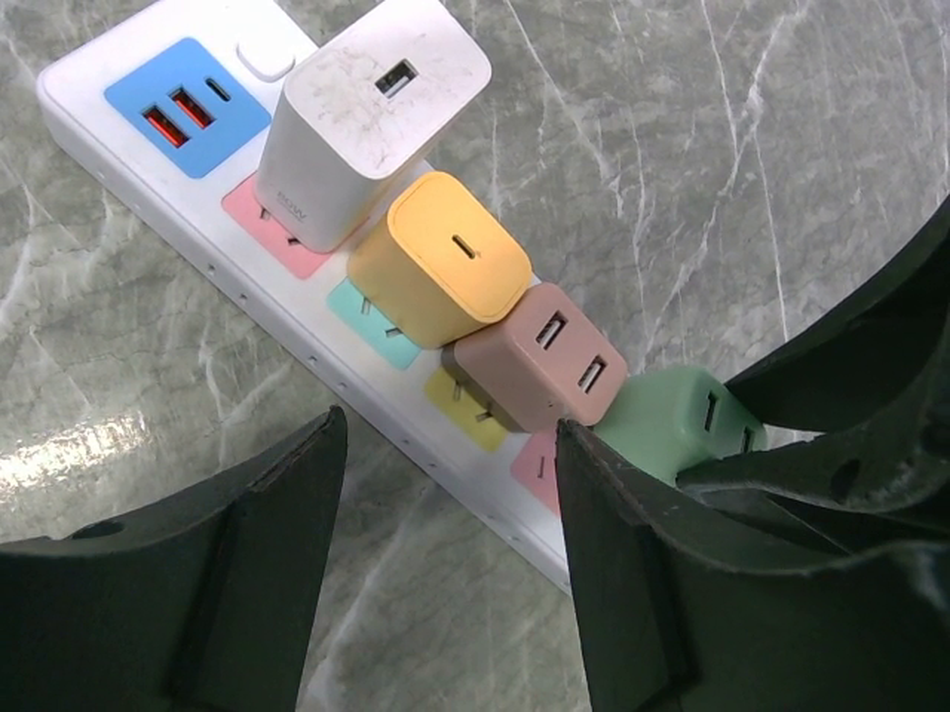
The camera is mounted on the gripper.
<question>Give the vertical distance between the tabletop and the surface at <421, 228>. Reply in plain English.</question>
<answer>Its height is 2.8in.</answer>
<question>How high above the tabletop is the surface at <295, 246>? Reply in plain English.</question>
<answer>It's 1.2in up.</answer>
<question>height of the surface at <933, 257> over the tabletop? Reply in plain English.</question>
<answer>Its height is 6.2in.</answer>
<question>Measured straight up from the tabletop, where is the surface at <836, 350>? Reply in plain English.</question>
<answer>Its height is 5.0in.</answer>
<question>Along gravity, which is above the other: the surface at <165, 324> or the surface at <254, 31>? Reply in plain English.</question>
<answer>The surface at <254, 31> is higher.</answer>
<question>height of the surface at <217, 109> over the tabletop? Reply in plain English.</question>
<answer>Its height is 1.2in.</answer>
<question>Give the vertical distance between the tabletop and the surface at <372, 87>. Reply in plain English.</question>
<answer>It's 3.4in up.</answer>
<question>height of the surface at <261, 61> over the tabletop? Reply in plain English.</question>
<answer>Its height is 1.2in.</answer>
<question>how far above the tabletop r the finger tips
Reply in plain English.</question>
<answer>The tips are 2.8in up.</answer>
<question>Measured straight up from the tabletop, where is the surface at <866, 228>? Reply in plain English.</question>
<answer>It's 0.0in up.</answer>
